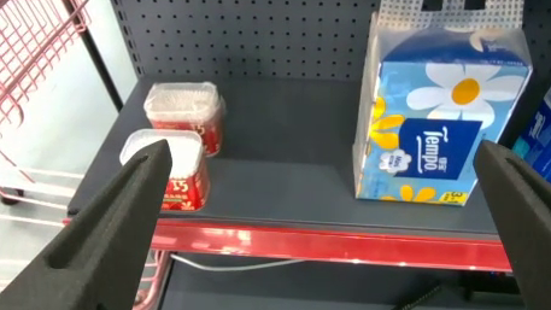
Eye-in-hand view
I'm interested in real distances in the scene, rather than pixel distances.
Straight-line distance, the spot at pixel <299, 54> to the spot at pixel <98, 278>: 61.4 cm.
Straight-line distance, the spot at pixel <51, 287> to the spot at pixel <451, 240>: 46.1 cm.
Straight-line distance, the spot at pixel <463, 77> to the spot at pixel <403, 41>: 6.3 cm.
